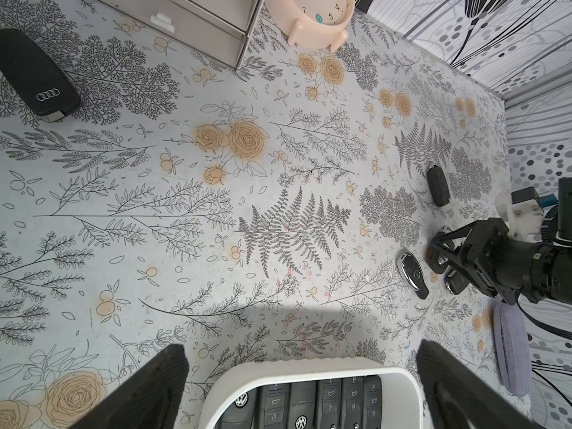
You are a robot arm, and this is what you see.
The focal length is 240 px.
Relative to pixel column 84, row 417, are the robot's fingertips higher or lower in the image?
higher

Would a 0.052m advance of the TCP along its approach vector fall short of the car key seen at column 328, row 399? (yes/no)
yes

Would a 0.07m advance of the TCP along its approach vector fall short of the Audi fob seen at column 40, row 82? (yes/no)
yes

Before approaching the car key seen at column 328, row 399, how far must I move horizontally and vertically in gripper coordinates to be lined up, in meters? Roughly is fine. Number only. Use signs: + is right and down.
0.03, 0.21

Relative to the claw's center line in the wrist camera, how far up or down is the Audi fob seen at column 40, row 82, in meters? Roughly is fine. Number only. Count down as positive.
-0.09

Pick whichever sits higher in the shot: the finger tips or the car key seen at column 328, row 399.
the finger tips

